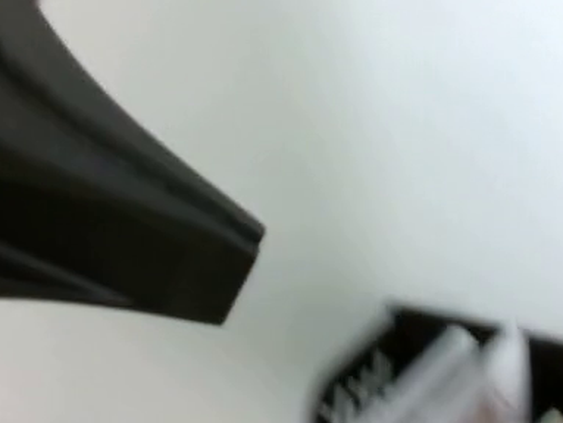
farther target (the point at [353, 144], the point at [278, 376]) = the point at [278, 376]
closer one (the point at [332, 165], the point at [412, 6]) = the point at [412, 6]
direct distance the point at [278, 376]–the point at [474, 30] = 24.9 cm
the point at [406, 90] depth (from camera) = 38.8 cm
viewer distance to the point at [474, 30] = 35.7 cm
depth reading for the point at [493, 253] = 39.7 cm
